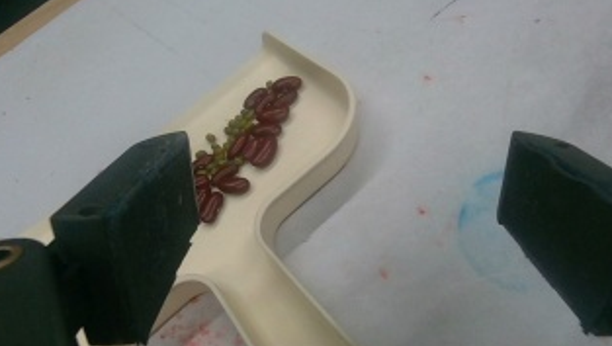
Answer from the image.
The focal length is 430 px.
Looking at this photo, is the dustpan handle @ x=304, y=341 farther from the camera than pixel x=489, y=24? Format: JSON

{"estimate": false}

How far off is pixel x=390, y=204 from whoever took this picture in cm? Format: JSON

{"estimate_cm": 17.1}

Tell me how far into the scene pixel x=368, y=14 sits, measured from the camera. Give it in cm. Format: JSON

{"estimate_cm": 24.4}

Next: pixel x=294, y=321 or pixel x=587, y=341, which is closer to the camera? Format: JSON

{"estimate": "pixel x=587, y=341"}

